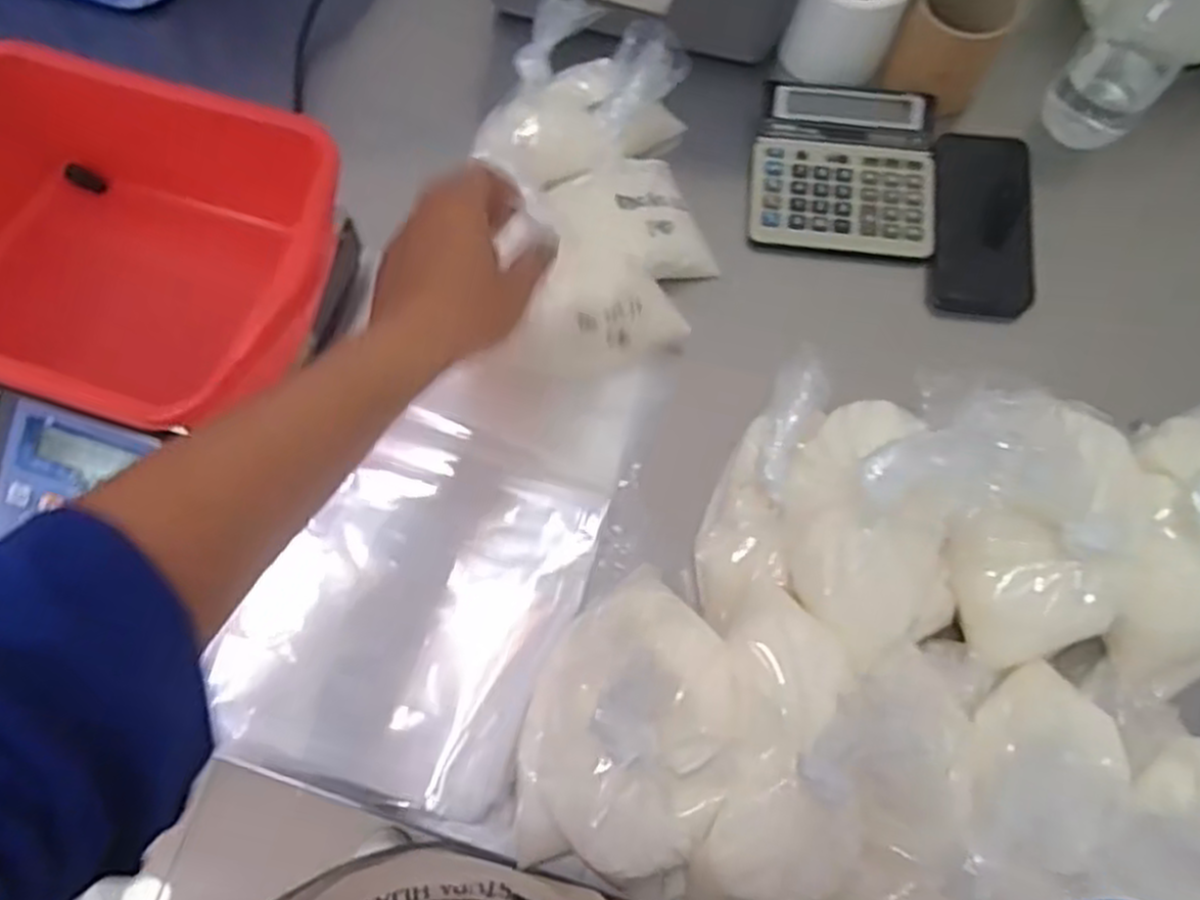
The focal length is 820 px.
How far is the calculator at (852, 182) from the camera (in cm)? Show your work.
Opposite edges: (748, 173), (935, 173)
True size ≈ 15.9 cm
Apparent size = 935 - 748 = 187 px
Distance = focal length * true size / apparent size = 820 * 15.9 / 187 = 69.7 cm
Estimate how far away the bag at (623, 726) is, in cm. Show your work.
Opposite edges: (637, 574), (635, 881)
True size ≈ 18.5 cm
Apparent size = sqrt((637 - 635)^2 + (881 - 574)^2) = 307 px
Distance = focal length * true size / apparent size = 820 * 18.5 / 307 = 49.4 cm
